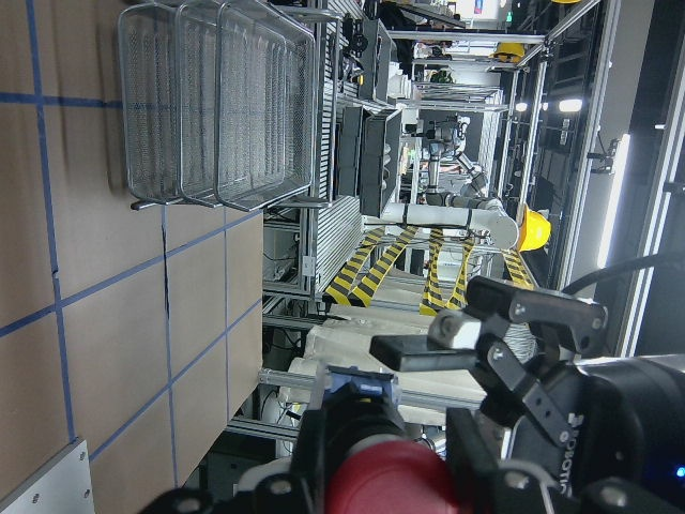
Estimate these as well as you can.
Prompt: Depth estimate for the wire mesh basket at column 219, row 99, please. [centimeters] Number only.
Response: 61.2

